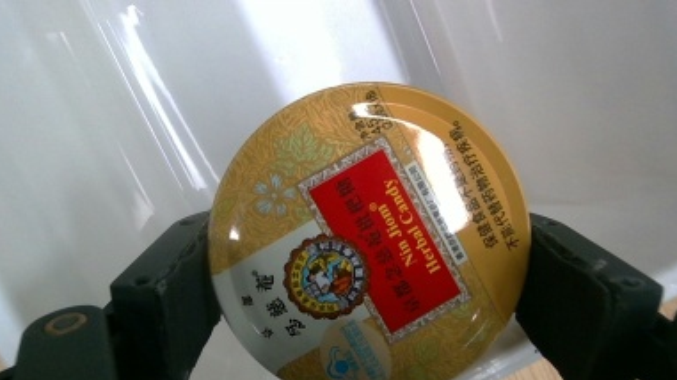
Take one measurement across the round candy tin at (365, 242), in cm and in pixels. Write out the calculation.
Physical size ~ 6.8 cm
Opposite edges: (210, 242), (528, 242)
Apparent size = 528 - 210 = 318 px
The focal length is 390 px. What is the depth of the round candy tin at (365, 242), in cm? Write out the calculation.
Depth = focal length * physical size / apparent size = 390 * 6.8 / 318 = 8.3 cm
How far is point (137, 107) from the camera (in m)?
0.189
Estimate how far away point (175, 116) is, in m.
0.191
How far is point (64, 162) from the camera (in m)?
0.187
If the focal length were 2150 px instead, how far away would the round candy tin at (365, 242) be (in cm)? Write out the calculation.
Depth = focal length * physical size / apparent size = 2150 * 6.8 / 318 = 46.0 cm
